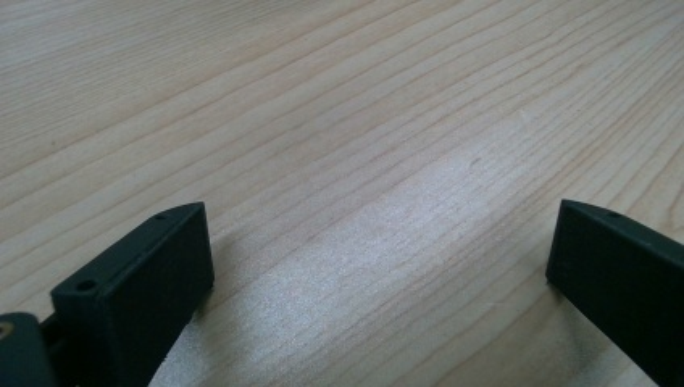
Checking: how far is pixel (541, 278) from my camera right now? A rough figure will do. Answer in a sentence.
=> In camera coordinates, pixel (541, 278) has a depth of 11 centimetres.
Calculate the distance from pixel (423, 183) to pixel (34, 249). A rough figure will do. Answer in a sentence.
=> The estimated distance from pixel (34, 249) to pixel (423, 183) is 14 centimetres.
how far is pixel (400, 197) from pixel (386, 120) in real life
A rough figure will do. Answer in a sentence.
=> The real-world distance between pixel (386, 120) and pixel (400, 197) is approximately 4 centimetres.
